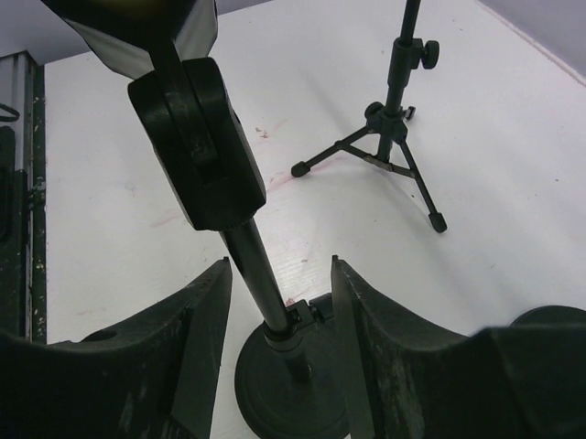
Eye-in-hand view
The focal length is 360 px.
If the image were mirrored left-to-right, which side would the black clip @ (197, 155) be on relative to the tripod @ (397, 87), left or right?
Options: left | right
right
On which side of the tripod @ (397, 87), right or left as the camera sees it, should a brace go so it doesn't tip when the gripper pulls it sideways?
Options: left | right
left
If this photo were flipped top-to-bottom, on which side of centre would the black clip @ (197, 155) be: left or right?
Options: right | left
left
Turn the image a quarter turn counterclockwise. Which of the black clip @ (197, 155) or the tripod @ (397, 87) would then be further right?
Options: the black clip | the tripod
the black clip
